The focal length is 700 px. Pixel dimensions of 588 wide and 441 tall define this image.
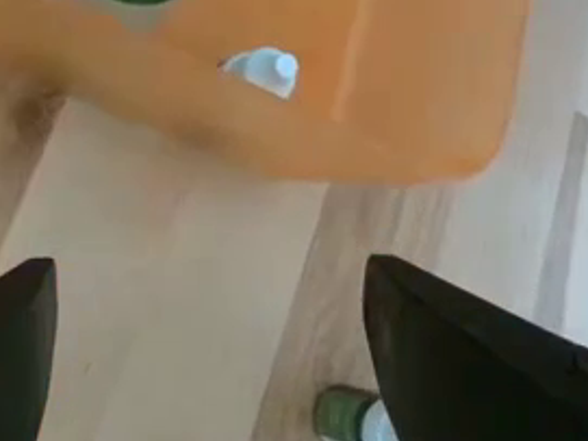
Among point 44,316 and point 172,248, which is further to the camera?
point 172,248

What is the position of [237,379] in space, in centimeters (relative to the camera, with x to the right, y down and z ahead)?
(-1.7, 4.6, 21.1)

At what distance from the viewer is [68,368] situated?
0.610 ft

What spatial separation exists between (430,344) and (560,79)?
0.744 feet

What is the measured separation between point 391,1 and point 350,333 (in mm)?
111

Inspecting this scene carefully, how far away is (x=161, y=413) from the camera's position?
0.20 meters

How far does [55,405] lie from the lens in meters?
0.18

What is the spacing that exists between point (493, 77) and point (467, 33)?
0.073ft

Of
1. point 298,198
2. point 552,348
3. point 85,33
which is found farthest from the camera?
point 298,198

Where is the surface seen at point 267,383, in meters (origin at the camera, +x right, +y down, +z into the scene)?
(-0.009, 0.048, 0.216)

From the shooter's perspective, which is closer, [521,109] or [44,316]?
[44,316]

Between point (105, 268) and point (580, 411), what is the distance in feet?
0.48

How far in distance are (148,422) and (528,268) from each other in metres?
0.15

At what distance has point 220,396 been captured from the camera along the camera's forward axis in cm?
20.7

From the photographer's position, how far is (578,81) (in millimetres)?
294

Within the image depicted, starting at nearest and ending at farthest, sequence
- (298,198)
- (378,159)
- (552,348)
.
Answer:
(552,348), (378,159), (298,198)

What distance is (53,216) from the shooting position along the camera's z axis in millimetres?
187

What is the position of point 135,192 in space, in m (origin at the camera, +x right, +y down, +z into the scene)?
(-0.046, -0.008, 0.200)

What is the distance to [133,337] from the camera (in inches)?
7.72

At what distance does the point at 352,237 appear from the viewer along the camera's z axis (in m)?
0.24

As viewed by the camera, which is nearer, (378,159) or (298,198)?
(378,159)

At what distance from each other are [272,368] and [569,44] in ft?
0.58

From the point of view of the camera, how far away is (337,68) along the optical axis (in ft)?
0.79
